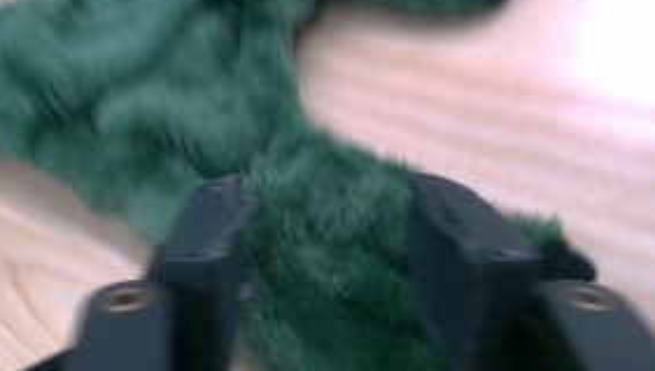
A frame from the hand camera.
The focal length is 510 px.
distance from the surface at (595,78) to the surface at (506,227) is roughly nine centimetres
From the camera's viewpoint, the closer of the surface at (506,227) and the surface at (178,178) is the surface at (506,227).
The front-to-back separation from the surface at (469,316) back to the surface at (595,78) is eight centimetres.
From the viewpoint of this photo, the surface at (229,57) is fifteen centimetres away.
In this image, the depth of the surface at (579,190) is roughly thirteen centimetres.
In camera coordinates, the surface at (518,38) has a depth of sixteen centimetres.
